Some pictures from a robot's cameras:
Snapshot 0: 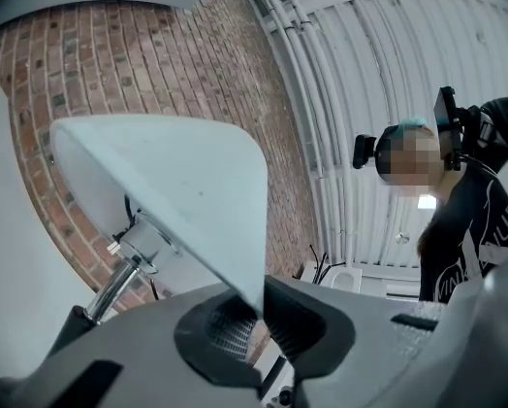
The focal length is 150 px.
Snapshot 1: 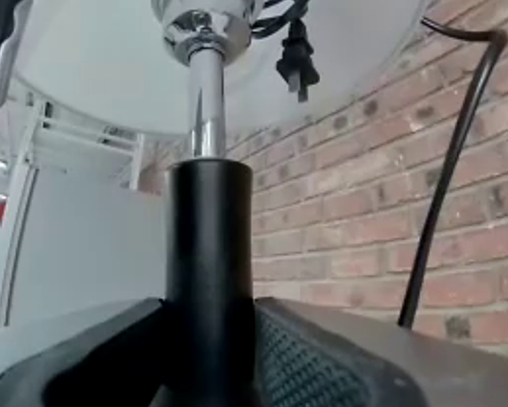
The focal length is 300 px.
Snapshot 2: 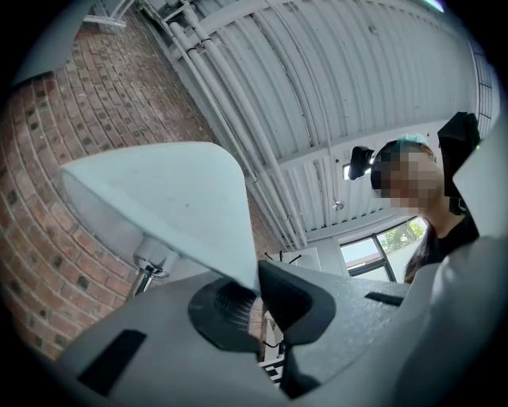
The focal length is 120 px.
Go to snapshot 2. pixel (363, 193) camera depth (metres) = 1.82
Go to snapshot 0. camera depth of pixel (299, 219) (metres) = 1.39
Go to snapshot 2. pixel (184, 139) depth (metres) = 0.73
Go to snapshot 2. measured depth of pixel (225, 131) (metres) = 1.19
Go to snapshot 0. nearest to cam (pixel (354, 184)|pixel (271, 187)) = pixel (271, 187)
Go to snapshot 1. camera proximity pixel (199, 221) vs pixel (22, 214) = pixel (199, 221)
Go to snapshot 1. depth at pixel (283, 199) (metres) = 0.75
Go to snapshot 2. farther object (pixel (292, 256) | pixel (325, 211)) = pixel (325, 211)
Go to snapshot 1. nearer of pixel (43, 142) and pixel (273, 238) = pixel (273, 238)
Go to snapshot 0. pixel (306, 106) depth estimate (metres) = 1.19
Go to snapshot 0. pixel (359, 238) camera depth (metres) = 2.04
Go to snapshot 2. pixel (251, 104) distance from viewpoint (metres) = 1.20
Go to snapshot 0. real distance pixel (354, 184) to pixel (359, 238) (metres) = 0.97
